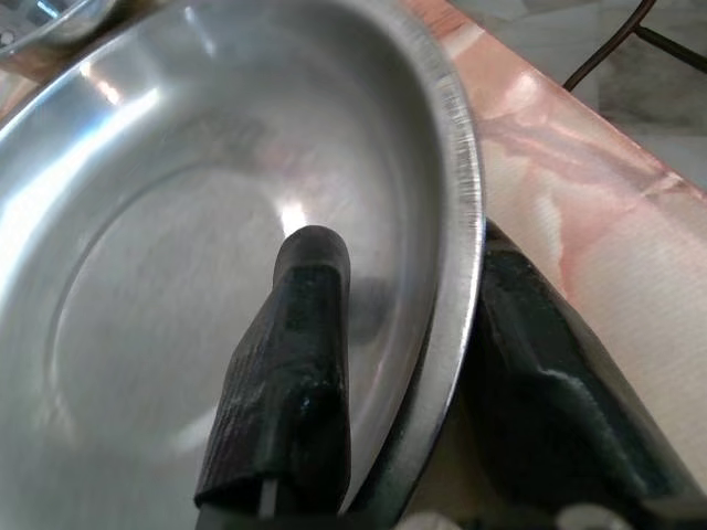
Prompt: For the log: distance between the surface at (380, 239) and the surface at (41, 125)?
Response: About 0.147m.

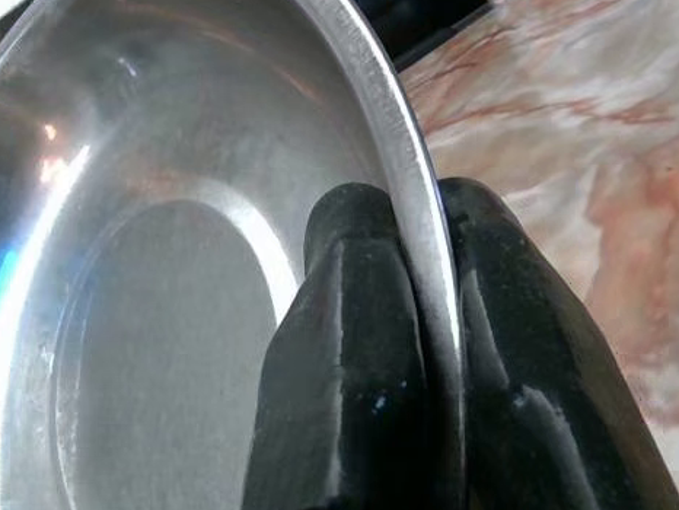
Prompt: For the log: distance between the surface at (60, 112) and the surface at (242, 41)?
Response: About 0.072m.

